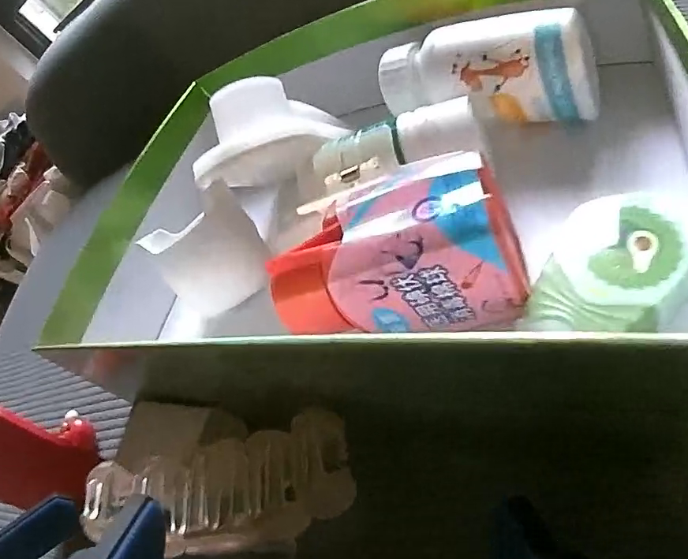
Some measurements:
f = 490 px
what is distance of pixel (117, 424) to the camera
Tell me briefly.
9.6 inches or so.

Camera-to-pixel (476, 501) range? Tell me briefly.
5.0 inches.

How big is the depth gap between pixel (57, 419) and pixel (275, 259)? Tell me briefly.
Roughly 4.7 inches.

